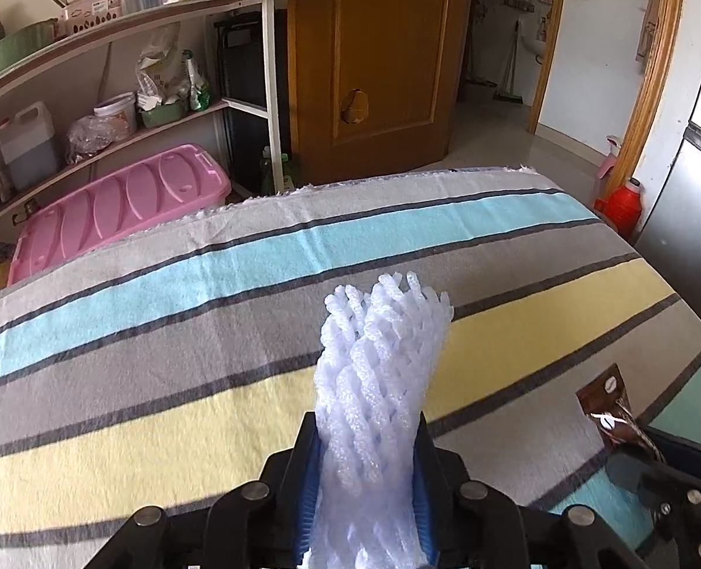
(1) Is the spot at pixel (553, 163) nearer than 160 inches to the camera or not? Write 1 for yes and 0 for no.
Solution: 1
(2) Is the spot at pixel (394, 71) nearer than 30 inches to the camera or not? Write 1 for yes and 0 for no.
Solution: 0
(3) Is the spot at pixel (260, 188) nearer than 60 inches to the camera or not? Write 1 for yes and 0 for no.
Solution: 1
(4) Is the spot at pixel (671, 303) nearer than 4 inches to the camera or not? Write 1 for yes and 0 for no.
Solution: 0
